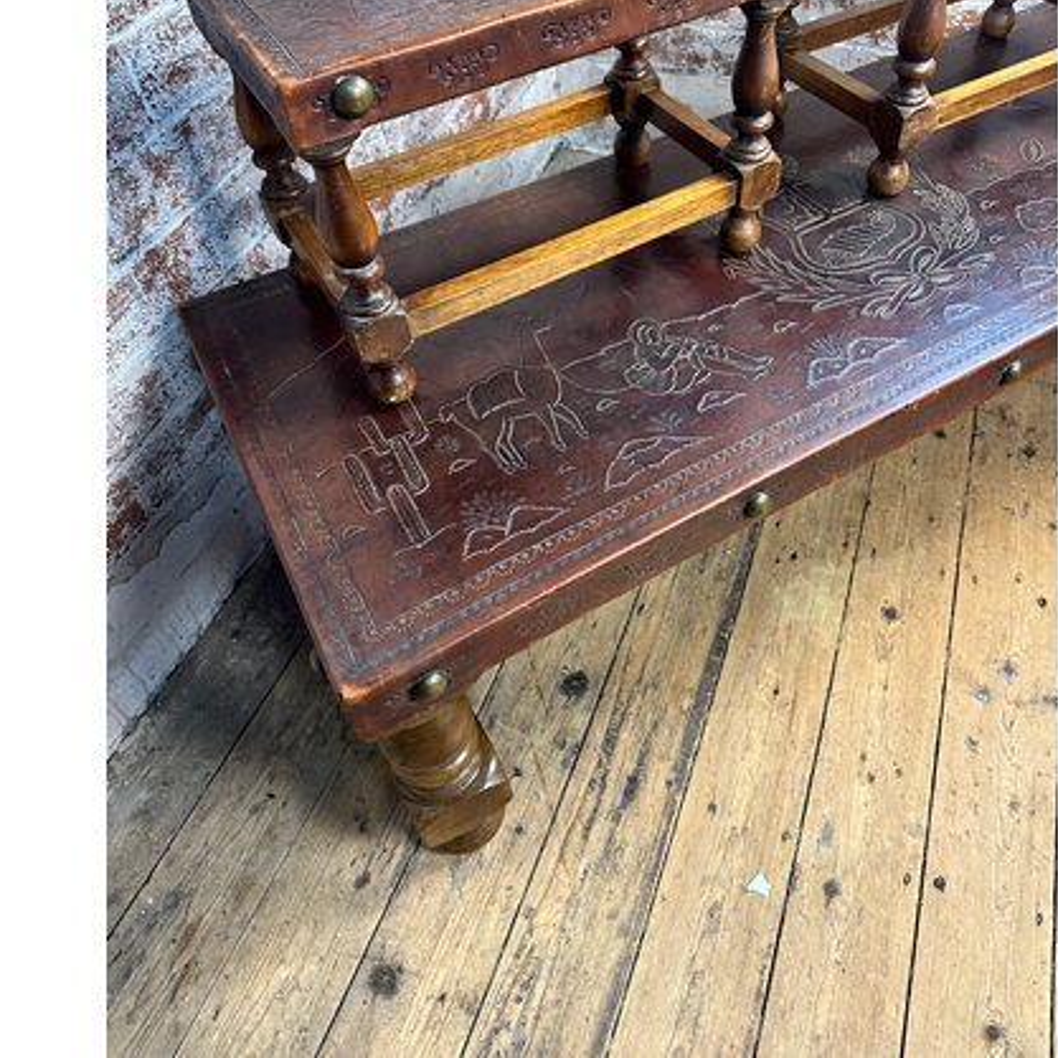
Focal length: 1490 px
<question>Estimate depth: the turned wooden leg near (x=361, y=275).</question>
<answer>991 millimeters.</answer>
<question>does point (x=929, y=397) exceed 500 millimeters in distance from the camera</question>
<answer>Yes.</answer>
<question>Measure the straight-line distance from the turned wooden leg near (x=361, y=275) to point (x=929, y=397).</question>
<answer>424 millimeters.</answer>
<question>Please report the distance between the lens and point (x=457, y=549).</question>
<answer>997 millimeters.</answer>
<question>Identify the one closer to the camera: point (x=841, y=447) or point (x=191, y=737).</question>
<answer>Point (x=841, y=447).</answer>
